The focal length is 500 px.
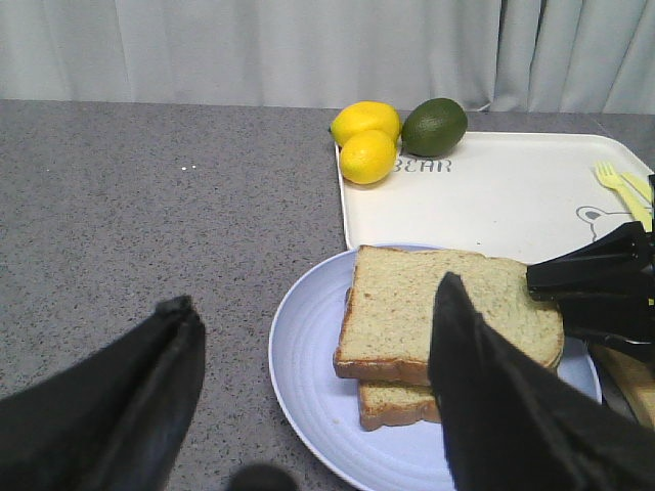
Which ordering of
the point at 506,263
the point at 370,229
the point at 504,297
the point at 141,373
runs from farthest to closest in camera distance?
the point at 370,229 > the point at 506,263 > the point at 504,297 > the point at 141,373

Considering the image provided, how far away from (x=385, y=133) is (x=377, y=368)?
327 mm

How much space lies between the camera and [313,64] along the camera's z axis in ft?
2.31

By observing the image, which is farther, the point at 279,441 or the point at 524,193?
the point at 524,193

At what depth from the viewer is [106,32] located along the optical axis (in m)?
0.66

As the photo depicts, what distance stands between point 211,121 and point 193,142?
66 mm

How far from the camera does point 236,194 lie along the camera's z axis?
0.55 meters

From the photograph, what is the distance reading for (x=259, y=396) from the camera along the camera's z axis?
0.35 metres

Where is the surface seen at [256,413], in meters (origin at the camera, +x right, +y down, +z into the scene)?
(-0.048, 0.128, 0.338)

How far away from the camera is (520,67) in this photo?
715 millimetres

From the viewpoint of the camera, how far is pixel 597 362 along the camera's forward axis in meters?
0.38

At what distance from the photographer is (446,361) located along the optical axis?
0.350 ft

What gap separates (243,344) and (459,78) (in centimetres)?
52.5

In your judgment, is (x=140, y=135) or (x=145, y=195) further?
(x=140, y=135)

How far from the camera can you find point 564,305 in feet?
1.14

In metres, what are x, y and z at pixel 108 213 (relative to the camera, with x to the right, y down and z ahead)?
(-0.222, -0.010, 0.510)

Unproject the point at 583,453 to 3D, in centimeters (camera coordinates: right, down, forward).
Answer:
(3.4, 3.0, 6.7)

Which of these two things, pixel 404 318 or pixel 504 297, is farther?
pixel 504 297

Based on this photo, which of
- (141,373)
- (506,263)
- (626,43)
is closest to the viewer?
(141,373)

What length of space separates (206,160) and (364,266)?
12.37 inches

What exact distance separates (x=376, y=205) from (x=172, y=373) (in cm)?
45.8

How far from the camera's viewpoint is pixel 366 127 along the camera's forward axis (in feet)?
1.90

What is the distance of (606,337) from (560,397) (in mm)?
292
